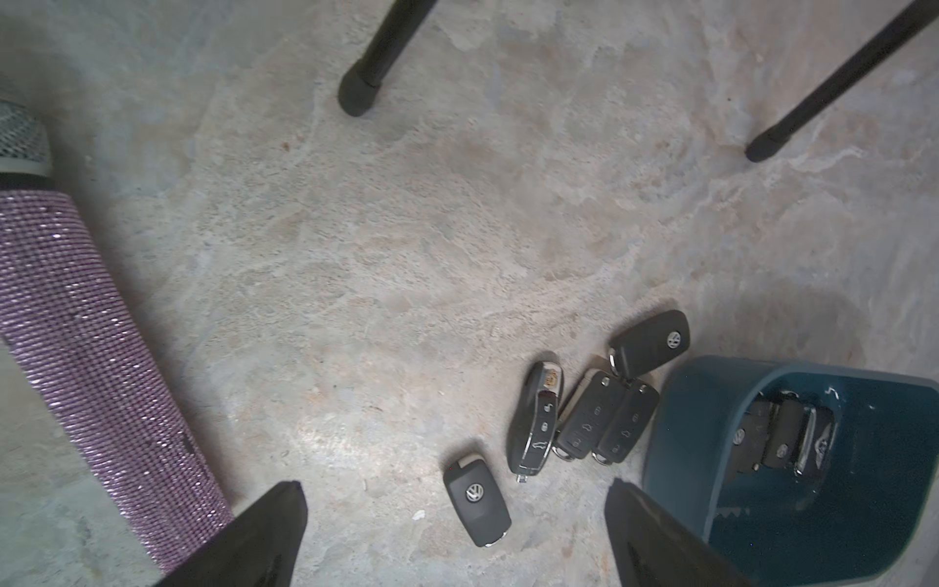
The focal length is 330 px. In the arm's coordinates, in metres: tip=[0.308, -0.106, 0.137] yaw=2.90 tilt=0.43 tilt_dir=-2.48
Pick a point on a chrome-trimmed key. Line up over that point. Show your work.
Chrome-trimmed key: at (536, 421)
Spot straight below the gripper: (404, 364)
Gap right in the picture ≈ 0.086 m
Gap up in the picture ≈ -0.039 m
Picture right, in the arm's axes = (cos(yaw), sin(yaw)) = (cos(2.90), sin(2.90)) = (-0.971, 0.239)
Picture up, in the arm's axes = (-sin(yaw), cos(yaw)) = (-0.239, -0.971)
Move = gap right * picture right + gap up * picture up = 0.086 * (-0.971, 0.239) + (-0.039) * (-0.239, -0.971) = (-0.074, 0.058) m
New position = tip + move = (0.308, -0.106) + (-0.074, 0.058) = (0.234, -0.048) m
Distance to move = sqrt((-0.074)^2 + 0.058^2) = 0.094 m
Already lined up (within 0.02 m)? 0.094 >= 0.02, so no
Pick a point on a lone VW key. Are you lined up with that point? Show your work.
Lone VW key: at (477, 500)
Spot straight below the gripper: (404, 364)
Gap right in the picture ≈ 0.046 m
Gap up in the picture ≈ -0.089 m
Picture right, in the arm's axes = (cos(yaw), sin(yaw)) = (cos(2.90), sin(2.90)) = (-0.971, 0.239)
Picture up, in the arm's axes = (-sin(yaw), cos(yaw)) = (-0.239, -0.971)
Move = gap right * picture right + gap up * picture up = 0.046 * (-0.971, 0.239) + (-0.089) * (-0.239, -0.971) = (-0.023, 0.097) m
New position = tip + move = (0.308, -0.106) + (-0.023, 0.097) = (0.285, -0.009) m
Distance to move = sqrt((-0.023)^2 + 0.097^2) = 0.100 m
Lined up (within 0.02 m)? 0.100 >= 0.02, so no
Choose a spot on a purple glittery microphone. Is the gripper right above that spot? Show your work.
Purple glittery microphone: at (91, 355)
Spot straight below the gripper: (404, 364)
Gap right in the picture ≈ -0.141 m
Gap up in the picture ≈ 0.025 m
Picture right, in the arm's axes = (cos(yaw), sin(yaw)) = (cos(2.90), sin(2.90)) = (-0.971, 0.239)
Picture up, in the arm's axes = (-sin(yaw), cos(yaw)) = (-0.239, -0.971)
Move = gap right * picture right + gap up * picture up = -0.141 * (-0.971, 0.239) + 0.025 * (-0.239, -0.971) = (0.131, -0.058) m
New position = tip + move = (0.308, -0.106) + (0.131, -0.058) = (0.439, -0.164) m
Distance to move = sqrt(0.131^2 + (-0.058)^2) = 0.143 m
Lined up (within 0.02 m)? 0.143 >= 0.02, so no
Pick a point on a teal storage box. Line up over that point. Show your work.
Teal storage box: at (711, 406)
Spot straight below the gripper: (404, 364)
Gap right in the picture ≈ 0.203 m
Gap up in the picture ≈ -0.030 m
Picture right, in the arm's axes = (cos(yaw), sin(yaw)) = (cos(2.90), sin(2.90)) = (-0.971, 0.239)
Picture up, in the arm's axes = (-sin(yaw), cos(yaw)) = (-0.239, -0.971)
Move = gap right * picture right + gap up * picture up = 0.203 * (-0.971, 0.239) + (-0.030) * (-0.239, -0.971) = (-0.190, 0.078) m
New position = tip + move = (0.308, -0.106) + (-0.190, 0.078) = (0.118, -0.028) m
Distance to move = sqrt((-0.190)^2 + 0.078^2) = 0.205 m
Already lined up (within 0.02 m)? 0.205 >= 0.02, so no
